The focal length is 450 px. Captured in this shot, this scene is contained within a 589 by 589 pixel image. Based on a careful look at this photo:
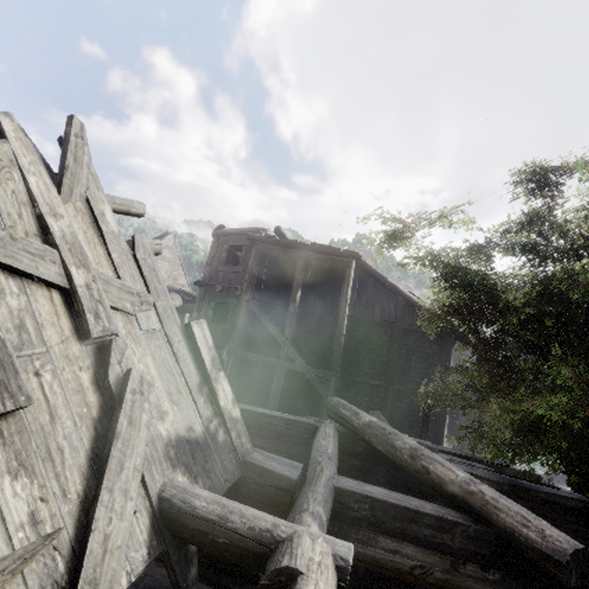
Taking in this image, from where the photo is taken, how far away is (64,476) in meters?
3.42

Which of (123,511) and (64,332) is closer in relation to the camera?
(123,511)

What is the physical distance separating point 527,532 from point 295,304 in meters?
15.8

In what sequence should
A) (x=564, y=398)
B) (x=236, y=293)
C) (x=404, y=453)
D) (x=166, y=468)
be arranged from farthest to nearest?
(x=236, y=293), (x=564, y=398), (x=404, y=453), (x=166, y=468)

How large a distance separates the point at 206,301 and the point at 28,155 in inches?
659

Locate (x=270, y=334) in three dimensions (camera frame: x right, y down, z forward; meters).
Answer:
(-1.23, 2.04, 22.56)

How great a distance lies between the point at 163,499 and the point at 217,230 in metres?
18.4

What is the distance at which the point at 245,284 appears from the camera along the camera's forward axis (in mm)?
20810

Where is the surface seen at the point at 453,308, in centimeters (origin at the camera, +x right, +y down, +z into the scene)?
(539, 47, 1532)

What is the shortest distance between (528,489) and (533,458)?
4816 millimetres

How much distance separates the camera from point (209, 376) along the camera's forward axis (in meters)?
5.57

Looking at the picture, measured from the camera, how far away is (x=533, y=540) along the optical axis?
486cm

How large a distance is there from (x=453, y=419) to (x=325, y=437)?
31713mm

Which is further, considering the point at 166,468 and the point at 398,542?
the point at 398,542

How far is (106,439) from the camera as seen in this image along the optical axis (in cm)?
391

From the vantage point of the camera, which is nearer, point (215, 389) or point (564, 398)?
point (215, 389)

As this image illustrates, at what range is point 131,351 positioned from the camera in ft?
15.2

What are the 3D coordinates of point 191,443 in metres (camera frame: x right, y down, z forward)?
(-1.13, 1.63, 4.86)

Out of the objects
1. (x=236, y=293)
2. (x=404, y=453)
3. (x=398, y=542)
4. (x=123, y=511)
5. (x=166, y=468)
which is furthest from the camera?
(x=236, y=293)

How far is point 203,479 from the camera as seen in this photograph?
4.79 meters

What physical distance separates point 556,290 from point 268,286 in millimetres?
15394

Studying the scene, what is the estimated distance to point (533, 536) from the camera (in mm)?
4875

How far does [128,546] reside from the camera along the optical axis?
365 centimetres
